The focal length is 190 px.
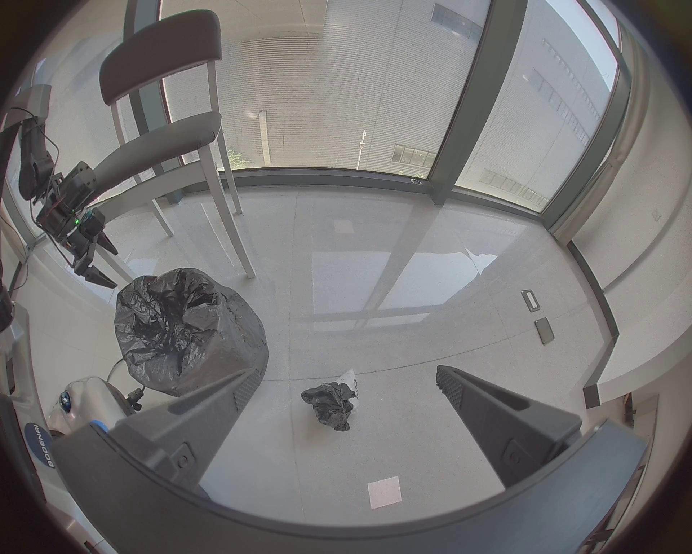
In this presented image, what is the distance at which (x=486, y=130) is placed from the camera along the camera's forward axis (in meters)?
0.733

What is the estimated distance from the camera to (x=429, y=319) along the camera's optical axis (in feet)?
1.895

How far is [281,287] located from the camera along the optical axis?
57.8cm

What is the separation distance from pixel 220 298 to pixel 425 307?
58.4cm

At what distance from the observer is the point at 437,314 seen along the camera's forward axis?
23.20 inches

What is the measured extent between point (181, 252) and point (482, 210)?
5.646 feet

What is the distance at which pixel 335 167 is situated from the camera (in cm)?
93.2

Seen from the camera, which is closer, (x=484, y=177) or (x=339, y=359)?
(x=339, y=359)

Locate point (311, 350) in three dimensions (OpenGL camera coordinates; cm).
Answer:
(-9.3, -19.9, -48.3)

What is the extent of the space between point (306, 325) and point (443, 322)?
1.459ft

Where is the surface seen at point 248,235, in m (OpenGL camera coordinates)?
(-0.387, 0.164, -0.684)

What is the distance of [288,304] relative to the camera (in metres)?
0.549

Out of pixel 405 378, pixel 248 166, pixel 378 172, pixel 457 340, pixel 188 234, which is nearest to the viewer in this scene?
pixel 405 378

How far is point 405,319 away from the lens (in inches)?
22.35

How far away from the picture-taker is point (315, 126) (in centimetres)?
73.5

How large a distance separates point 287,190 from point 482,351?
43.06 inches

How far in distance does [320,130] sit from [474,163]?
948 mm

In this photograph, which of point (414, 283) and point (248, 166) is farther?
point (248, 166)

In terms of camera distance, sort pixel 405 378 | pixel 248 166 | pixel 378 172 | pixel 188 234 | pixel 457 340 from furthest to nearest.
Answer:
1. pixel 378 172
2. pixel 248 166
3. pixel 188 234
4. pixel 457 340
5. pixel 405 378

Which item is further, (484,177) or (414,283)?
(484,177)

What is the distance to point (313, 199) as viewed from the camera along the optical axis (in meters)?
0.858

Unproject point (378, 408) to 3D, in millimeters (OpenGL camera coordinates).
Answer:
(85, -338, -415)

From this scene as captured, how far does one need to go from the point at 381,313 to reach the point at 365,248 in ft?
0.883
